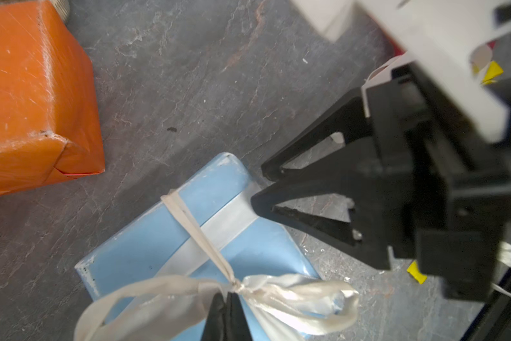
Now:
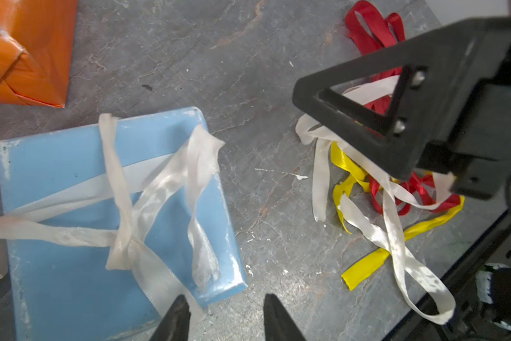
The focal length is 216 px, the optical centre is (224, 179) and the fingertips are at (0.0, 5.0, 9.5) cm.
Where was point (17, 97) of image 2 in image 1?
[66, 176]
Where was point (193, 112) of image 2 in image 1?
[227, 159]
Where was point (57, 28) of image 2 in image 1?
[84, 103]
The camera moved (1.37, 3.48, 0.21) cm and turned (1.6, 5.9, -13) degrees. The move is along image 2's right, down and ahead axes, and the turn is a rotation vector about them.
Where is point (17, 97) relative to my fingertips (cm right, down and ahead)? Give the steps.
Match in image 1: (66, 176)
Lens distortion: small, but non-square pixels can throw off triangulation
Depth ~ 19.6 cm
Right of the camera ~ -18.8 cm
Down from the camera ~ -7.0 cm
From the fingertips = (right, down, depth) - fingertips = (-18.8, -7.0, 19.6) - (0.0, 5.0, 9.5) = (-18.8, -12.0, 10.1) cm
Is that point where the fingertips would close? no
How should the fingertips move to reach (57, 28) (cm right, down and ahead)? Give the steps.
Match in image 1: (84, 103)
Lens distortion: small, but non-square pixels can throw off triangulation
Depth ~ 20.0 cm
Right of the camera ~ -15.5 cm
Down from the camera ~ -13.1 cm
From the fingertips = (right, down, depth) - fingertips = (-15.5, -13.1, 20.0) - (0.0, 5.0, 9.5) = (-15.5, -18.1, 10.5) cm
Is that point where the fingertips would close? no
